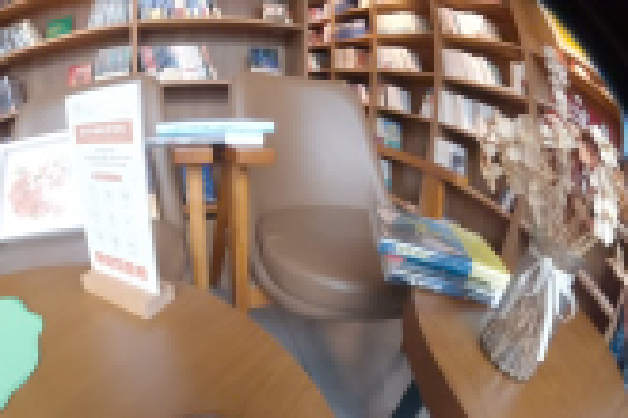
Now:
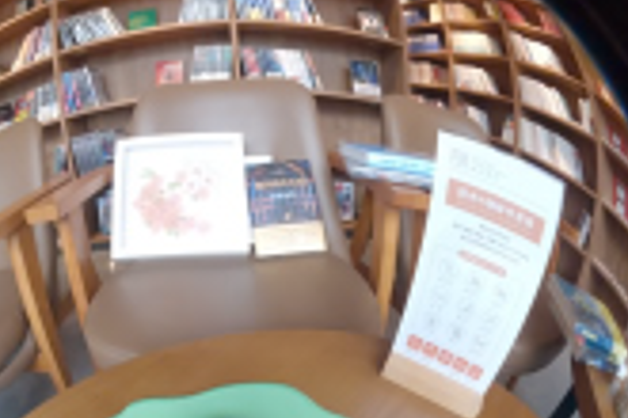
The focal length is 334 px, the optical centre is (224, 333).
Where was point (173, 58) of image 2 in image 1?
[83, 62]
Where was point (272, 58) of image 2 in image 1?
[169, 55]
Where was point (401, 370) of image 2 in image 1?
[94, 281]
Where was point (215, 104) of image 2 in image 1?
hidden
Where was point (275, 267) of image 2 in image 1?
hidden
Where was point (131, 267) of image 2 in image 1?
[3, 247]
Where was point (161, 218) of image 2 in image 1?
[27, 206]
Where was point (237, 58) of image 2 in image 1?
[136, 57]
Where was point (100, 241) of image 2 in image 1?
hidden
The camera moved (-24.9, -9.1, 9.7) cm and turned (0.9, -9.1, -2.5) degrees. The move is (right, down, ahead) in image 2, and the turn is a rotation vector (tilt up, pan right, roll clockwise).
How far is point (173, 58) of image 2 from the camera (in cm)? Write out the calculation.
Match in image 1: (83, 62)
Lens distortion: too large to triangulate
Depth ≈ 132.7 cm
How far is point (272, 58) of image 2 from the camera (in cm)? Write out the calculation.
Match in image 1: (169, 55)
Lens distortion: too large to triangulate
Depth ≈ 115.2 cm
